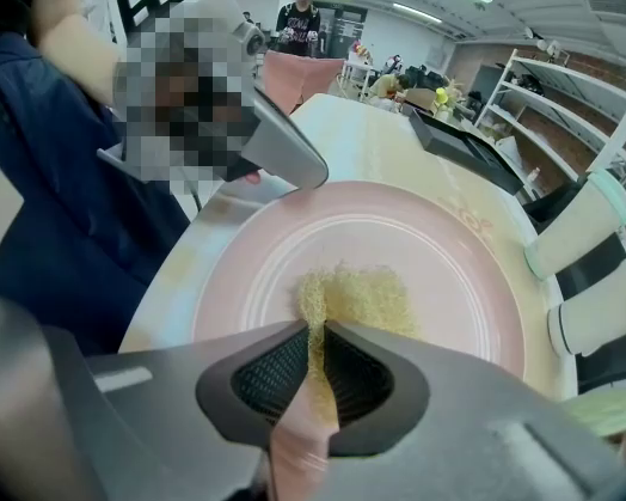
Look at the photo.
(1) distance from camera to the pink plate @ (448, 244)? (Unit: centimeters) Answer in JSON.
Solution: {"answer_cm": 15.8}
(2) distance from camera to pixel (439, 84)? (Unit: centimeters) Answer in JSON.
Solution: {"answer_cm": 241.5}
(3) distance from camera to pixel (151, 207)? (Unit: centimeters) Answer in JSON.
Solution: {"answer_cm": 18.3}
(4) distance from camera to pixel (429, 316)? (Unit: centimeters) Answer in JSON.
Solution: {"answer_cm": 13.1}
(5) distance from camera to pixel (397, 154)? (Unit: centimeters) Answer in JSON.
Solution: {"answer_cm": 27.3}
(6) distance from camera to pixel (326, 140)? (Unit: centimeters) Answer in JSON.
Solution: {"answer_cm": 26.4}
